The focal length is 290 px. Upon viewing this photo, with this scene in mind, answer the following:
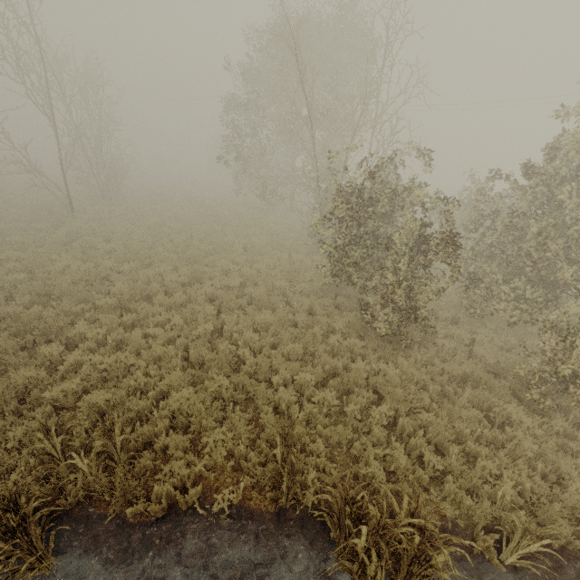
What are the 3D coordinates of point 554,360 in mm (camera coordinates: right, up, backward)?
(5558, -1478, -6102)

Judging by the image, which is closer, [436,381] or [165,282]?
[436,381]

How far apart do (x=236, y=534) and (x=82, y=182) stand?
2690 cm

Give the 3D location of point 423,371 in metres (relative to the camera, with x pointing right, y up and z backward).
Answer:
(3.39, -2.06, -7.36)

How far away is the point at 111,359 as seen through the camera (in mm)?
6602

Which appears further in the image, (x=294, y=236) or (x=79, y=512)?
(x=294, y=236)

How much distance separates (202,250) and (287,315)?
7286mm

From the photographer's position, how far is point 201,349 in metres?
7.53

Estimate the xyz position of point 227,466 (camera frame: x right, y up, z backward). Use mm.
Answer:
(-1120, -3182, -5234)

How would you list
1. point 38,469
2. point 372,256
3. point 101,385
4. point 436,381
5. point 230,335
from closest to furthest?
point 38,469 → point 101,385 → point 436,381 → point 230,335 → point 372,256

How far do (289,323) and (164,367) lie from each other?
3850 mm

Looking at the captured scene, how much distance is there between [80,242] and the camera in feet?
46.4

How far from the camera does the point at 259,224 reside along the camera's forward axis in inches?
811

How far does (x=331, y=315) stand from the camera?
988 cm

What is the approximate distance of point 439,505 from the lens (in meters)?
4.89

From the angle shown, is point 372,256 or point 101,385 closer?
point 101,385

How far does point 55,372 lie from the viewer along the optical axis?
22.2ft

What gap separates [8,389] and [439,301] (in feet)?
41.1

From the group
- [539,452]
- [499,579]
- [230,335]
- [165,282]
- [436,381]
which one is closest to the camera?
[499,579]

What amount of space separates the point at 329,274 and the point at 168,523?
7.01 meters

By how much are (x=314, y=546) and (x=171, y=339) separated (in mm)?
5857

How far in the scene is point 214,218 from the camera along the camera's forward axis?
20.6 m

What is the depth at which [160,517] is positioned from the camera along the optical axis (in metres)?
4.47
